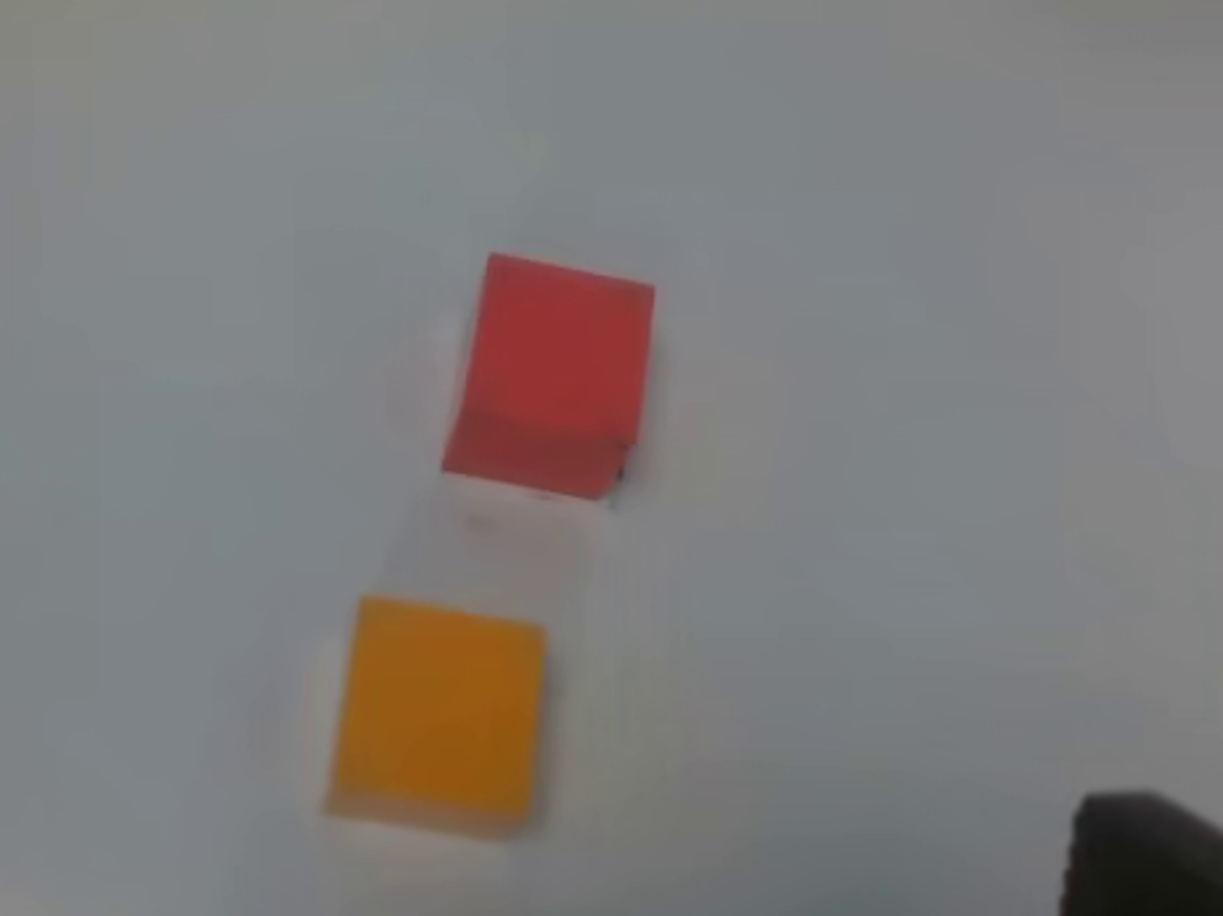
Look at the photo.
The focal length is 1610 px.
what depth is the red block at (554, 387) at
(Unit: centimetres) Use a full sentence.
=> Along the camera's viewing axis, the red block at (554, 387) is 36 cm out.
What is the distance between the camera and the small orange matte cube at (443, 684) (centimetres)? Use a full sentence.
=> Measured from the camera, the small orange matte cube at (443, 684) is 33 cm away.
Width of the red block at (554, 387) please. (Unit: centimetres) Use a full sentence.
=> A gripper closing on the red block at (554, 387) needs an opening of about 4 cm.
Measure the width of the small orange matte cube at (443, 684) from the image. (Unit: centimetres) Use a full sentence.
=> The span of the small orange matte cube at (443, 684) from edge to edge is 4 cm.
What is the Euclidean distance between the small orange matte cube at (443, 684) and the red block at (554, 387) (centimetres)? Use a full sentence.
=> Taking depth into account, the small orange matte cube at (443, 684) and the red block at (554, 387) are 7 cm apart.
